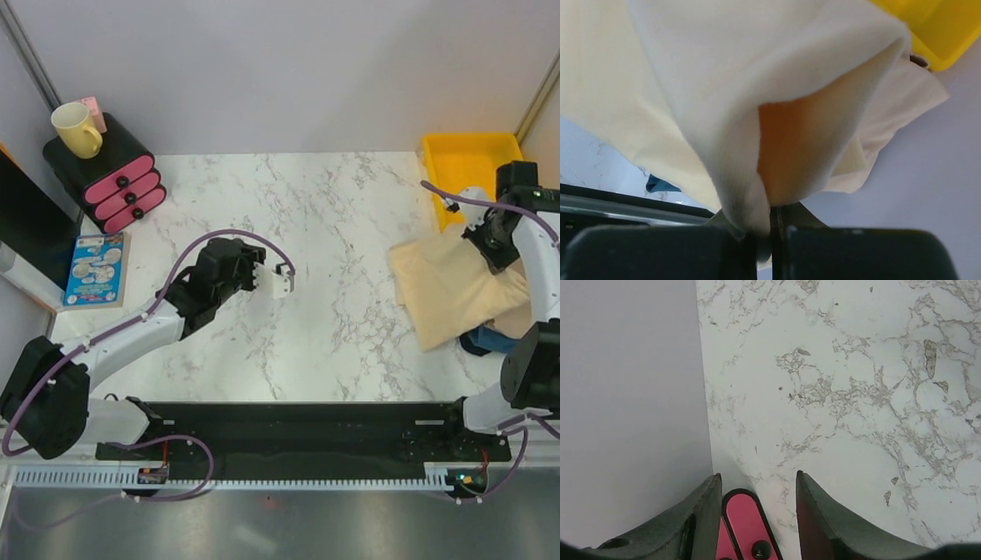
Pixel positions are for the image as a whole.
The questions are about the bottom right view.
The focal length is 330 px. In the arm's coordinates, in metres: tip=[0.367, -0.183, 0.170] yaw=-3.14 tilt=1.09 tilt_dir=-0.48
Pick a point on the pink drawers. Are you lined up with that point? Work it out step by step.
Pink drawers: at (744, 524)
Going straight down, the gripper lands at: (953, 414)
Gap right in the picture ≈ -0.233 m
Gap up in the picture ≈ -0.251 m
Picture right, in the arm's axes = (cos(yaw), sin(yaw)) = (cos(-3.14), sin(-3.14)) = (-1.000, -0.002)
Picture up, in the arm's axes = (-sin(yaw), cos(yaw)) = (0.002, -1.000)
Move = gap right × picture right + gap up × picture up = -0.233 × (-1.000, -0.002) + (-0.251) × (0.002, -1.000) = (0.232, 0.251) m
Target = tip + move = (0.367, -0.183) + (0.232, 0.251) = (0.599, 0.068) m
Length of the move = √(0.232² + 0.251²) = 0.342 m
Lined up (within 0.02 m)? 0.342 ≥ 0.02, so no
